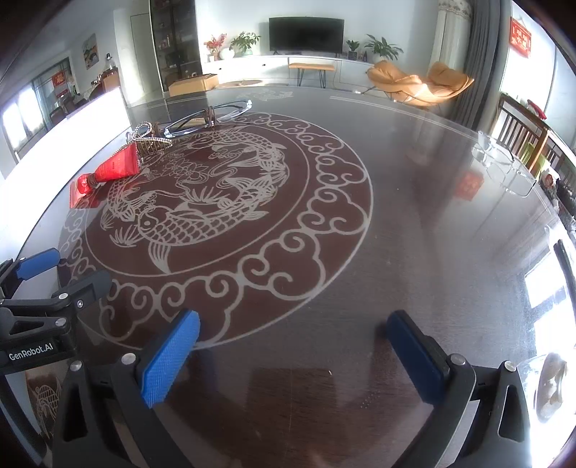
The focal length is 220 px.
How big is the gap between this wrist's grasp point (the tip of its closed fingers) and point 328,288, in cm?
2.4

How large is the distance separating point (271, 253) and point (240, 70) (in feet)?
9.64

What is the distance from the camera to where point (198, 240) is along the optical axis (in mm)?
152

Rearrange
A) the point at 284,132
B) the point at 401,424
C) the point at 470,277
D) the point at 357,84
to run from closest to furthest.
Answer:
the point at 401,424
the point at 470,277
the point at 284,132
the point at 357,84

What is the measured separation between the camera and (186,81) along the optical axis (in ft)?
6.36

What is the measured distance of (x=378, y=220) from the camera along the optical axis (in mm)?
164

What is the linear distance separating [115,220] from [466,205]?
360mm

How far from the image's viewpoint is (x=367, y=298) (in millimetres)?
127

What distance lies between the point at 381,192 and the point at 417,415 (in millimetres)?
175

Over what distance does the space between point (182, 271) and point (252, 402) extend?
0.09 m

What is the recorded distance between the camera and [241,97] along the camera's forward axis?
0.36m

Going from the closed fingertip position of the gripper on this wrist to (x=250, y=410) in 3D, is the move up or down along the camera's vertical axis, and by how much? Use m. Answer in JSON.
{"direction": "down", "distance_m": 0.045}

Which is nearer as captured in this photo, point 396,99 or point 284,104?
point 284,104

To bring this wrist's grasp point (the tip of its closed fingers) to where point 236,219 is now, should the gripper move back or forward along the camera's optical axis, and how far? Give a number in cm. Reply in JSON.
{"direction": "forward", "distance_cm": 3.4}

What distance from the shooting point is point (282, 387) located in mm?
98

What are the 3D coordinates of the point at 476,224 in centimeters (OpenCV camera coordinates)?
(18.4, -2.4, 16.5)

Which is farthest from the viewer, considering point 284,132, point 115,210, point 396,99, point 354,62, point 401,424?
point 354,62

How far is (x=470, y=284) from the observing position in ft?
0.42

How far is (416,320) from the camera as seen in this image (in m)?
0.12

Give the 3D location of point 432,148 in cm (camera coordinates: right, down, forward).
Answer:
(20.3, -14.5, 25.2)

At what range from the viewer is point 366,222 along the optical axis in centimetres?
16.2

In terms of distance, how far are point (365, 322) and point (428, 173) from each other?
19.4 cm

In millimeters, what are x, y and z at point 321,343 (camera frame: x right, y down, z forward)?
(16, 51, 112)

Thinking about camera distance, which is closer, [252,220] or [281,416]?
[281,416]

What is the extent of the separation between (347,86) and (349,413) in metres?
2.77

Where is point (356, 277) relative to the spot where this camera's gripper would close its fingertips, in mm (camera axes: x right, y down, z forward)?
(39, -18, 6)

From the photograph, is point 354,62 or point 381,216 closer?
point 381,216
